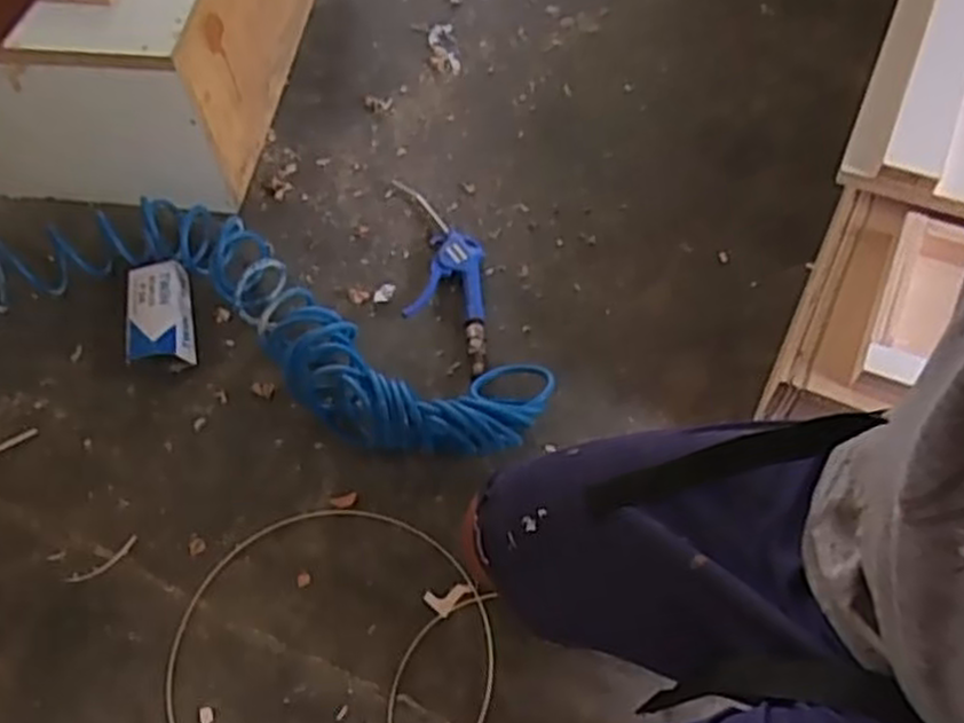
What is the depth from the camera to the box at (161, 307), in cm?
96.4
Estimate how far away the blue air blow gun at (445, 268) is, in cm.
98.4
